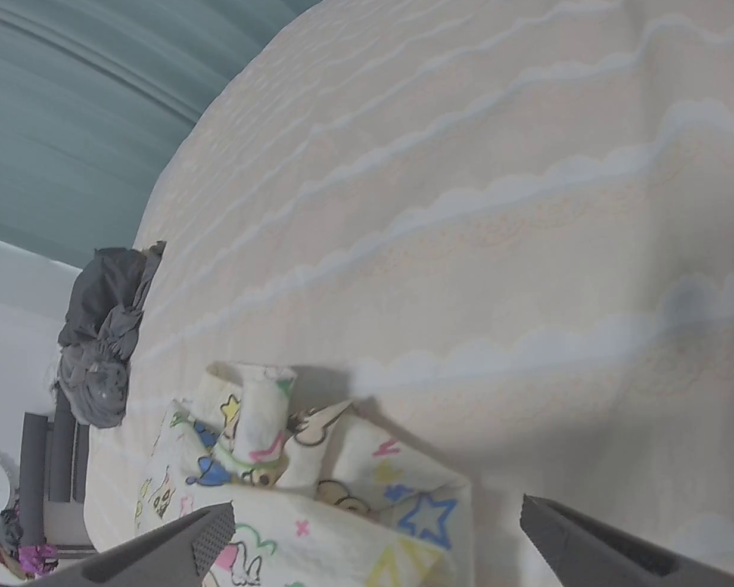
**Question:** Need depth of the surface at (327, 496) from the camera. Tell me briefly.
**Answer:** The range from the camera to the surface at (327, 496) is 11.1 cm.

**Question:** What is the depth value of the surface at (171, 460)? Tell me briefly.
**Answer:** From the lens, the surface at (171, 460) is about 17.0 cm away.

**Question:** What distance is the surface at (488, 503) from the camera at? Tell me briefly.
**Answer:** The surface at (488, 503) has a depth from the camera of 9.2 cm.

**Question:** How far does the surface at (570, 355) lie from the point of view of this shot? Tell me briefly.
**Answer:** In this image, the depth of the surface at (570, 355) is roughly 9.8 cm.

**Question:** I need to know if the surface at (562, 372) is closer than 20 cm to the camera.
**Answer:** yes

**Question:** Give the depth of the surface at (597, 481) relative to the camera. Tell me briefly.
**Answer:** The surface at (597, 481) has a depth from the camera of 7.3 cm.

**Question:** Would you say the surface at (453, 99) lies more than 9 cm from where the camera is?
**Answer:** yes

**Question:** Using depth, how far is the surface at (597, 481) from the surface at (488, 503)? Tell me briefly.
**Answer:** The straight-line distance between the surface at (597, 481) and the surface at (488, 503) is 4.0 cm.

